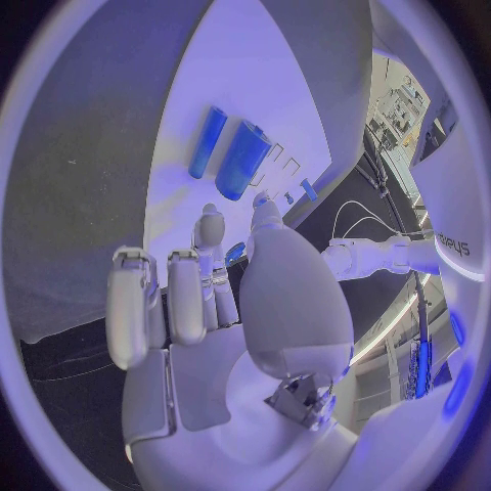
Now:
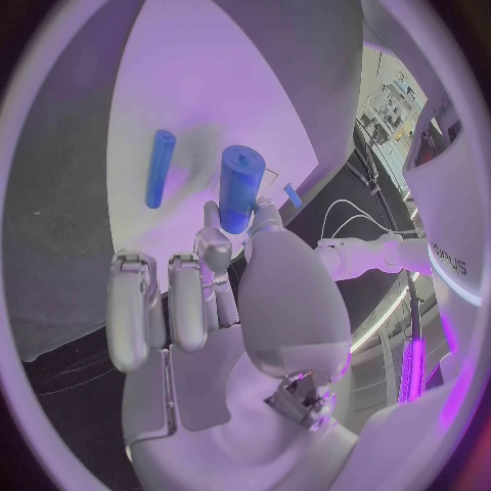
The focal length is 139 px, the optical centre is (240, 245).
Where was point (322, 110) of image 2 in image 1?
[338, 111]
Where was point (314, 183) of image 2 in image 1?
[327, 182]
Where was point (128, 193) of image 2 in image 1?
[171, 161]
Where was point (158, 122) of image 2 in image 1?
[211, 98]
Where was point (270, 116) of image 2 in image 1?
[296, 111]
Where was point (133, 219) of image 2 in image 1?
[170, 190]
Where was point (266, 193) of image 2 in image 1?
[286, 185]
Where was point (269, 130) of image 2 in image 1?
[295, 124]
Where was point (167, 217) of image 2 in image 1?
[200, 194]
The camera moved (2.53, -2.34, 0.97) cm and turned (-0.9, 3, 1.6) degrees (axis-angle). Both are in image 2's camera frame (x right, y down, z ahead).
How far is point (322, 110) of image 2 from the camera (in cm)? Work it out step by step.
Same point in image 1: (338, 111)
Lens distortion: too large to triangulate
Depth ≈ 15.5 cm
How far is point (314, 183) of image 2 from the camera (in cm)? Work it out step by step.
Same point in image 1: (327, 182)
Lens distortion: too large to triangulate
Depth ≈ 43.3 cm
